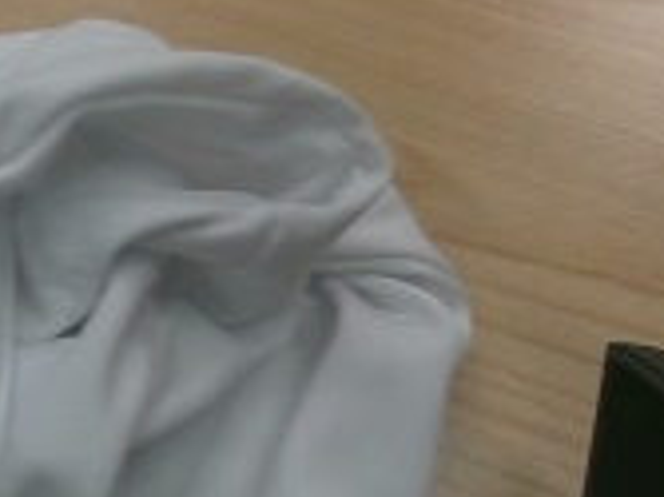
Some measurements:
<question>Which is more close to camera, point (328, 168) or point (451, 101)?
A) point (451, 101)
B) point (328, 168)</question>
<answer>B</answer>
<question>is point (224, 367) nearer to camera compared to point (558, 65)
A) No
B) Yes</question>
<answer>B</answer>
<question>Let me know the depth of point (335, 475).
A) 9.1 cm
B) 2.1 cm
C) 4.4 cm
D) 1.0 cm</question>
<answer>A</answer>
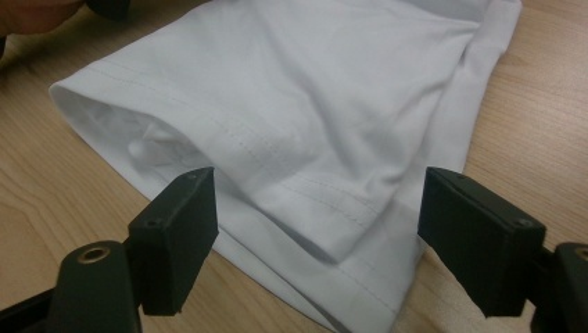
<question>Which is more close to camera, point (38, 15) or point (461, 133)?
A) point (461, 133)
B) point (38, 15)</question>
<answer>A</answer>
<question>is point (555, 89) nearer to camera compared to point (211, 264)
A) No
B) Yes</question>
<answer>A</answer>
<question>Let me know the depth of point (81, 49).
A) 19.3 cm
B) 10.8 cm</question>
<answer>A</answer>
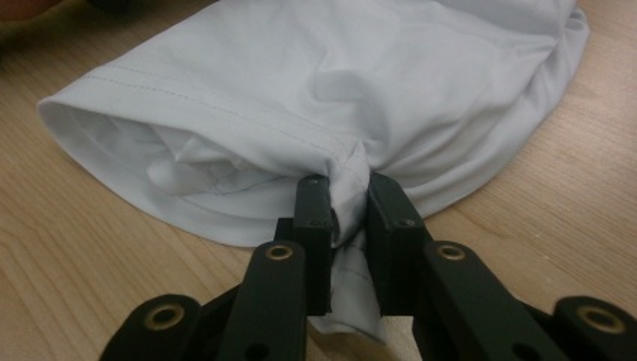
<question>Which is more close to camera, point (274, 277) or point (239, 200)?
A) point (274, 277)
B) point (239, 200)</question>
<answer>A</answer>
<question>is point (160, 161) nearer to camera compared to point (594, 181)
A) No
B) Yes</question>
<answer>B</answer>
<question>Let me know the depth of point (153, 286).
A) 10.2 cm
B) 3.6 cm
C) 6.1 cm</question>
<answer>A</answer>
